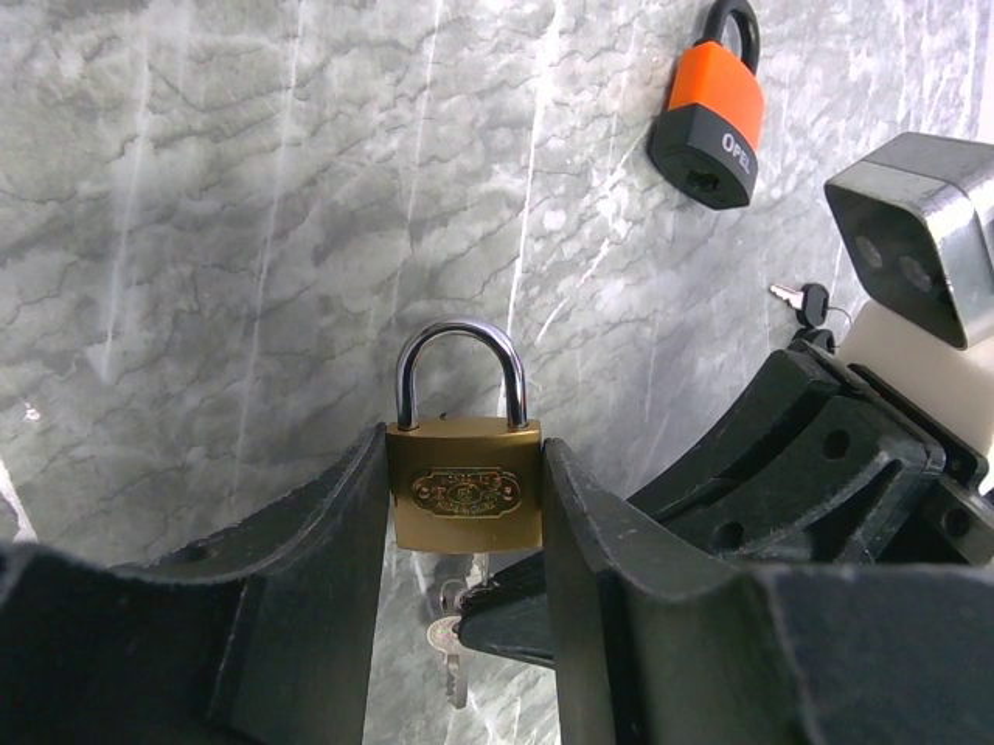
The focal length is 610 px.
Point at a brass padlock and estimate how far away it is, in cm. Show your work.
Pixel: (463, 472)
Edges: (461, 317), (465, 551)
Size in pixels = sqrt((465 - 461)^2 + (551 - 317)^2) = 234 px
True size: about 5.8 cm
Depth = focal length * true size / size in pixels = 610 * 5.8 / 234 = 15.1 cm
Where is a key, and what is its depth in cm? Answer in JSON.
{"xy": [809, 301], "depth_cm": 30.6}
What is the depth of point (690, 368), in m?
0.26
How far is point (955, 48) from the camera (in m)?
0.39
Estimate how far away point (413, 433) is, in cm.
14.2
